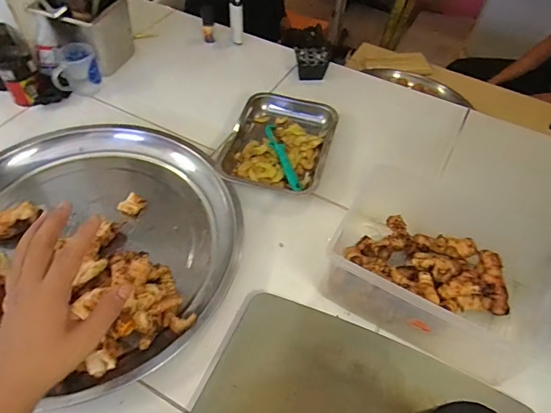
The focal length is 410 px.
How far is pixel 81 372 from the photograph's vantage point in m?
0.521

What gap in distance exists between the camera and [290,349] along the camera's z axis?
0.544 meters

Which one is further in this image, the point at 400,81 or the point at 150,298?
the point at 400,81

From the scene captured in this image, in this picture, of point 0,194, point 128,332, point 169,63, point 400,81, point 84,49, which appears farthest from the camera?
point 400,81

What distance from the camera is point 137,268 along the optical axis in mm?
578

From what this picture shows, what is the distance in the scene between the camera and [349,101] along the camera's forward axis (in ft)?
2.994

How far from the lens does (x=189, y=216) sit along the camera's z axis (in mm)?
694

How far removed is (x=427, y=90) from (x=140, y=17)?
88.0 centimetres

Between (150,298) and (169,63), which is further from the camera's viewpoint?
(169,63)

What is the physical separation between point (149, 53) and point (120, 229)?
1.811ft

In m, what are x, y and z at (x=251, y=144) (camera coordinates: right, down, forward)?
(-0.046, -0.122, 0.801)

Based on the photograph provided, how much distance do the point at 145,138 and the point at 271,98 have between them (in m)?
0.309

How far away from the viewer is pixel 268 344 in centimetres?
54.4

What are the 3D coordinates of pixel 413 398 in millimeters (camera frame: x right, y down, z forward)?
(175, 243, 517)

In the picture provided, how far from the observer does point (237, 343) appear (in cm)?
55.0

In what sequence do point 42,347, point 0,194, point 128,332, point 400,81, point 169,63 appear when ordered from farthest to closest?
point 400,81
point 169,63
point 0,194
point 128,332
point 42,347

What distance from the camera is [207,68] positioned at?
1.035 meters

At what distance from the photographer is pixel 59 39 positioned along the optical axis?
2.980ft

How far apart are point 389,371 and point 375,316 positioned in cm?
7.2

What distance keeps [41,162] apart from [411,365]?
0.696 meters

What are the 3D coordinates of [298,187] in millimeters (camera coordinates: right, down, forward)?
(41, -33, 734)

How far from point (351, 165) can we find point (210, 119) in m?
0.385

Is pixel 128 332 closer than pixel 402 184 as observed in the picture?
Yes
